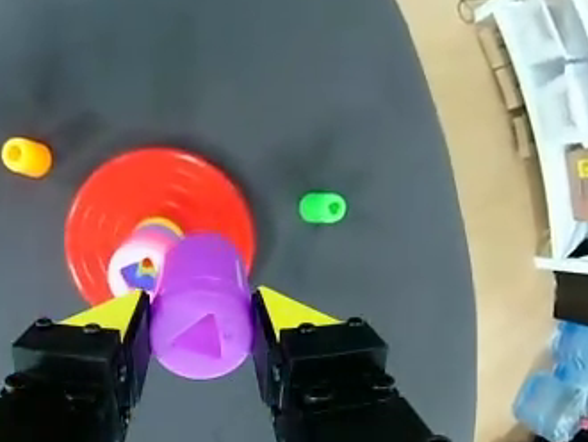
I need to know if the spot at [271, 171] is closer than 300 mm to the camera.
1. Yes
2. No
2
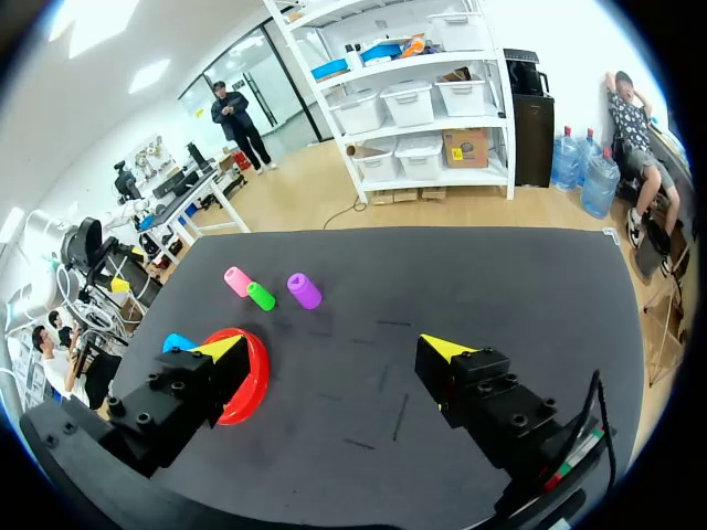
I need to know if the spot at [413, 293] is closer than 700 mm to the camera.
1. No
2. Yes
2
